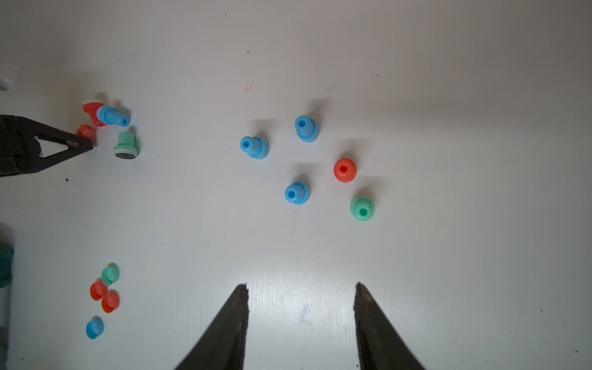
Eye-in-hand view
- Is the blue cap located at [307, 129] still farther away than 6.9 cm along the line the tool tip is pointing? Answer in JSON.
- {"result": true}
